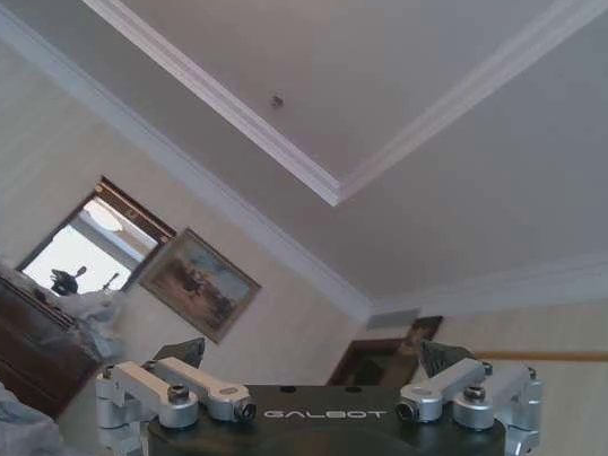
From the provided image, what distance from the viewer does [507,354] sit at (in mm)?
2195

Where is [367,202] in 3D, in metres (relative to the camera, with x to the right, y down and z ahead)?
(0.403, -0.159, 2.834)

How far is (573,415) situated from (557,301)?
0.654 m

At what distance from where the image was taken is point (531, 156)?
74.68 inches

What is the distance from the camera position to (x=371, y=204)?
284.2 centimetres

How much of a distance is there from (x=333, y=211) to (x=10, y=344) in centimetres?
225.1

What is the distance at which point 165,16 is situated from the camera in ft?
8.829

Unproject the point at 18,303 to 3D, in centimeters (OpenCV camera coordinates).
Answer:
(-179.7, 47.3, 269.5)

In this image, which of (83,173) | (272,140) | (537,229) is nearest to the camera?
(537,229)

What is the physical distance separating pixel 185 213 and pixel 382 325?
73.85 inches

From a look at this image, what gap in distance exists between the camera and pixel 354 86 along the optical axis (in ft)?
7.555

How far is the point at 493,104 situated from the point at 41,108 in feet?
11.026

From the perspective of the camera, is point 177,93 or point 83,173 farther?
point 83,173

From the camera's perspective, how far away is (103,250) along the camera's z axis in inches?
132.35

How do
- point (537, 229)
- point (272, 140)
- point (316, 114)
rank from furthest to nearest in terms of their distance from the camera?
point (272, 140) > point (316, 114) > point (537, 229)

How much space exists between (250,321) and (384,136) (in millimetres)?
1966

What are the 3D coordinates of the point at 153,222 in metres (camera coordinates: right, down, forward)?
(-1.212, -0.040, 3.525)

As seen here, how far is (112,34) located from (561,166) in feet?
9.019

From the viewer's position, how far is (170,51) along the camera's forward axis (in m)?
2.887

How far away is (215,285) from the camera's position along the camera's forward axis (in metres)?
3.628

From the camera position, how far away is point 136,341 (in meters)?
3.316

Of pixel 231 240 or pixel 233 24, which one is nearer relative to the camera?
pixel 233 24

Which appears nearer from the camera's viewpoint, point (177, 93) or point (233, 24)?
point (233, 24)
